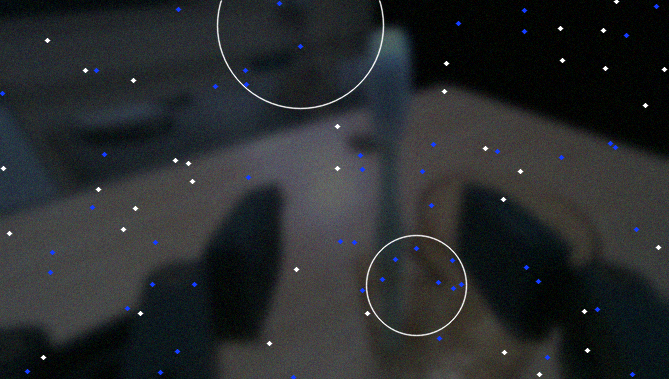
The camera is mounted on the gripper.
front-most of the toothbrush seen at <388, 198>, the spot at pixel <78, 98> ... toothbrush seen at <388, 198>
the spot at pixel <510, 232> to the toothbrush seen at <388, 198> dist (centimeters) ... 5.9
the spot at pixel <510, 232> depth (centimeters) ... 7.6
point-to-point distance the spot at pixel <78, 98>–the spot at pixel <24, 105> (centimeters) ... 14.2
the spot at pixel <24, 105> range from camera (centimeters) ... 108.2
